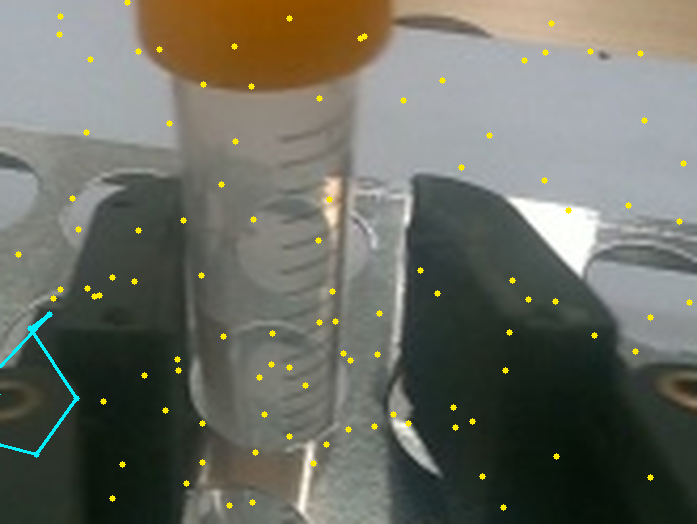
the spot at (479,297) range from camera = 8cm
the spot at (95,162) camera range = 13cm
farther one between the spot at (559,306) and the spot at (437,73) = the spot at (437,73)
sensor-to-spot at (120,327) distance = 7cm
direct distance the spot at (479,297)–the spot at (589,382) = 1cm
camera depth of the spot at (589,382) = 8cm
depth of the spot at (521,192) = 25cm
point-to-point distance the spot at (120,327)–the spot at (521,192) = 19cm
